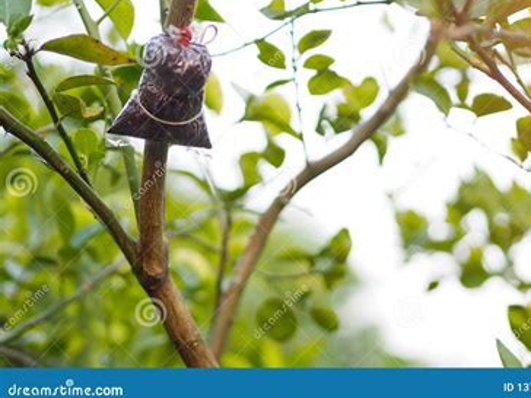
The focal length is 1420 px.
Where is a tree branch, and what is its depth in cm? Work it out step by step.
Position in the image: (302, 182)
Edge pixels: (212, 349), (439, 25)
Size in pixels = sqrt((439 - 212)^2 + (349 - 25)^2) = 396 px
Real size ≈ 37.4 cm
Distance = focal length * real size / size in pixels = 1420 * 37.4 / 396 = 134.1 cm
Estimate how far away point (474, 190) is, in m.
1.54
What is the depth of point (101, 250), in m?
1.70
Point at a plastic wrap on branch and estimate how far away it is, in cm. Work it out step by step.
Position in the image: (169, 94)
Edge pixels: (156, 140), (187, 28)
Size in pixels = sqrt((187 - 156)^2 + (140 - 28)^2) = 116 px
Real size ≈ 9.4 cm
Distance = focal length * real size / size in pixels = 1420 * 9.4 / 116 = 115.1 cm
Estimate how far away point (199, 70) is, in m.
1.16
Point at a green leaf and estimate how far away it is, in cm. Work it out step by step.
Position in the image: (86, 50)
Edge pixels: (45, 43), (134, 61)
Size in pixels = sqrt((134 - 45)^2 + (61 - 43)^2) = 91 px
Real size ≈ 7.1 cm
Distance = focal length * real size / size in pixels = 1420 * 7.1 / 91 = 110.8 cm
